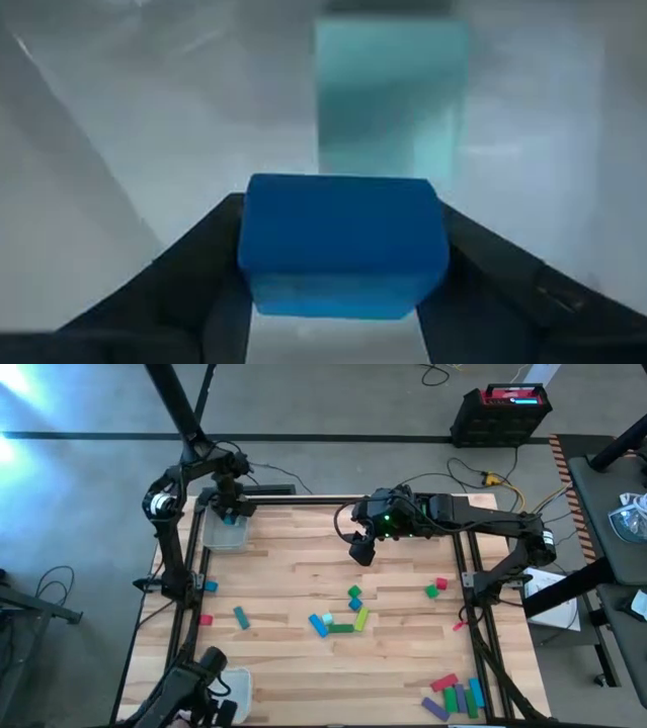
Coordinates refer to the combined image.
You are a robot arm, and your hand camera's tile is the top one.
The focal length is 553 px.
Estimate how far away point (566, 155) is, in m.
0.141
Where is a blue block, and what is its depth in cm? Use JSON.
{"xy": [341, 245], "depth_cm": 8.0}
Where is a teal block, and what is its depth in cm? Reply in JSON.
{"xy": [392, 97], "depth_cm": 11.0}
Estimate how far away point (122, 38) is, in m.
0.124
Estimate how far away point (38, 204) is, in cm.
16.6
